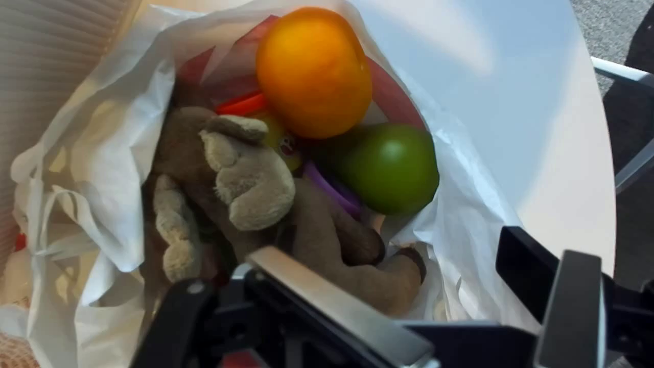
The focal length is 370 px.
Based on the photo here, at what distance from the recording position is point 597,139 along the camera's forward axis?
30.5cm

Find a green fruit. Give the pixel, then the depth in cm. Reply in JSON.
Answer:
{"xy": [393, 171], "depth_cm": 23.4}

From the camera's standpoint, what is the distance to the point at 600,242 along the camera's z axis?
0.32 metres

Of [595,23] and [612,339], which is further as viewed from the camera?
[595,23]

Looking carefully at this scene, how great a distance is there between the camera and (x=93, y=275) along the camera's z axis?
17.7 centimetres

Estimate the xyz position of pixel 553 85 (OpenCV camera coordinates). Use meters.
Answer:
(0.175, -0.079, 0.293)

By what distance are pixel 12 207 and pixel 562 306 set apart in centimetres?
28.5

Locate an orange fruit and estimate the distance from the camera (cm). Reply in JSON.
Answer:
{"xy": [314, 71], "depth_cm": 19.5}

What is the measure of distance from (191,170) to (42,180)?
0.07 meters

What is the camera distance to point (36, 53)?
0.611ft

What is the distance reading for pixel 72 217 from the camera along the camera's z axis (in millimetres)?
172

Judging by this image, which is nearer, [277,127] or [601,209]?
[277,127]

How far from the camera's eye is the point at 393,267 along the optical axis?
0.24 m

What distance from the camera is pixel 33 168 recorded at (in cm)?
17.9

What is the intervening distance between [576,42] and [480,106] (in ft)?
0.28

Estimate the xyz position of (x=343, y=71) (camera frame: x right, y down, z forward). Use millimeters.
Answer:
(8, -61, 199)

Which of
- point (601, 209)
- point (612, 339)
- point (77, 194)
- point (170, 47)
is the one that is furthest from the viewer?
point (601, 209)

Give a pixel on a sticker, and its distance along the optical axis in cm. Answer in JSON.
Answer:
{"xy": [280, 141], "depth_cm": 24.0}

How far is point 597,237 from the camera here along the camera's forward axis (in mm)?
322

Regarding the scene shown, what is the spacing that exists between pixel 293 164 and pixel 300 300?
16.4cm
